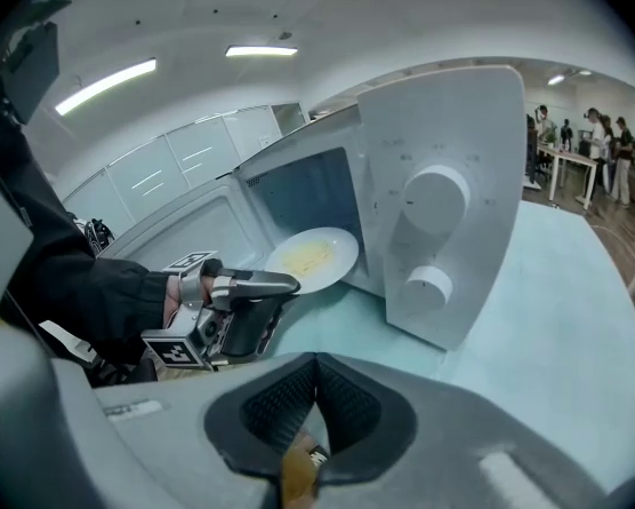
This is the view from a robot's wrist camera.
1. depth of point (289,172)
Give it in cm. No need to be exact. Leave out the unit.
41
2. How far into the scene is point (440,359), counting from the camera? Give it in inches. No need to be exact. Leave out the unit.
6
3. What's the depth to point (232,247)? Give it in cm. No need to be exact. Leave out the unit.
38
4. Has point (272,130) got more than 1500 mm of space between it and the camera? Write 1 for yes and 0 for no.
1
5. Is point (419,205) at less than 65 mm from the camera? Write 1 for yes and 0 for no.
0
